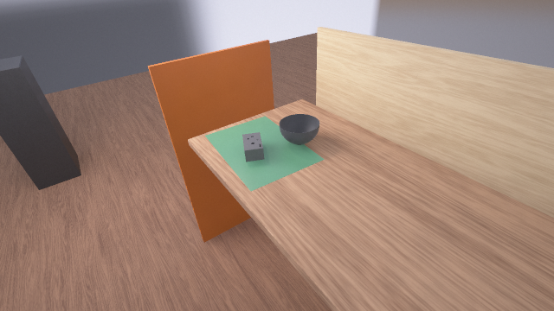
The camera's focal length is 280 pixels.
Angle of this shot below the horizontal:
34°
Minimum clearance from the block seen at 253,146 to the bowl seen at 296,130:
7 centimetres
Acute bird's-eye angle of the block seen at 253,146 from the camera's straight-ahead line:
7°
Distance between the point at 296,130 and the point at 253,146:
21 centimetres
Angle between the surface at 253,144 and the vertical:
90°
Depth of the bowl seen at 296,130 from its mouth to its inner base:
7 centimetres
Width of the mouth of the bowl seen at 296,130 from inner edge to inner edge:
14 centimetres
